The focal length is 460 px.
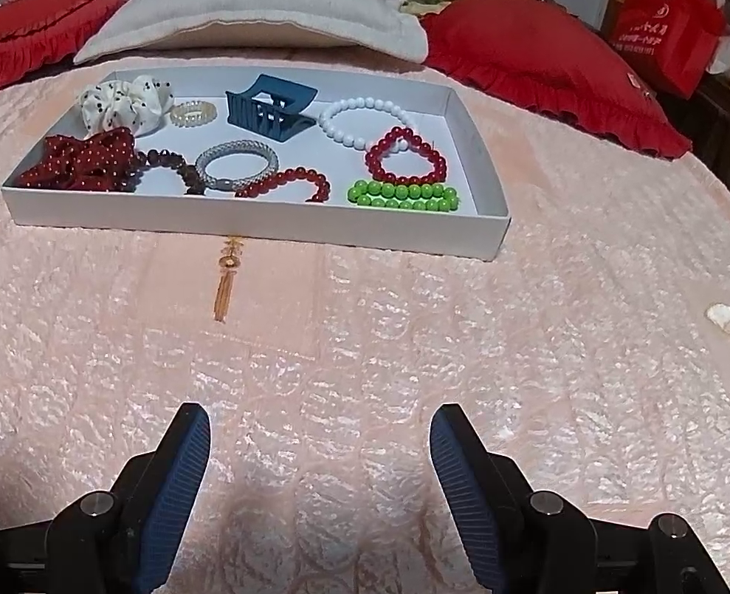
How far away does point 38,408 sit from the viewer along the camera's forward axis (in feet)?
0.560

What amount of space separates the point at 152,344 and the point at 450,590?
17.8 cm

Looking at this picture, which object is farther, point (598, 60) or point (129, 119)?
point (598, 60)

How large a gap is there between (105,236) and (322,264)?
14.1 cm

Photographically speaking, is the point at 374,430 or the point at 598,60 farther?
the point at 598,60

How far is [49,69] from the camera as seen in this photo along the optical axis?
42.5 centimetres

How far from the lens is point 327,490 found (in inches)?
6.87

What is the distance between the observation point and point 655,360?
0.245 meters

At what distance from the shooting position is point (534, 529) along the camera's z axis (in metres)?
0.071

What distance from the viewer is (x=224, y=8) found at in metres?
0.424

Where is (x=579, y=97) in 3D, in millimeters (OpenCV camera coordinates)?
(261, -234, 463)

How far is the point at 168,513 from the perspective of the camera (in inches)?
3.08

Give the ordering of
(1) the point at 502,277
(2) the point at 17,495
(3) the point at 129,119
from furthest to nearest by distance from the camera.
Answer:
(3) the point at 129,119 → (1) the point at 502,277 → (2) the point at 17,495

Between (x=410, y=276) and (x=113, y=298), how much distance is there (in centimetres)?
16.9

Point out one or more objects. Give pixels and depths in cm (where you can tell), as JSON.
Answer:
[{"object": "white pillow", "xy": [250, 9], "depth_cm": 42.6}, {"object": "white bead bracelet", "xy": [368, 120]}, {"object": "silver bangle", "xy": [236, 164]}, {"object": "dark bead bracelet", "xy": [168, 164]}, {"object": "white tray", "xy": [256, 220], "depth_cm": 25.9}, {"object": "green bead bracelet", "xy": [402, 198]}]

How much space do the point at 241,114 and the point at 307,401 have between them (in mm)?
257

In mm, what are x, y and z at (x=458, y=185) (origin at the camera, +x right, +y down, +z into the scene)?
(73, -85, 337)

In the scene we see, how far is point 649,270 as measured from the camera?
30.3 cm
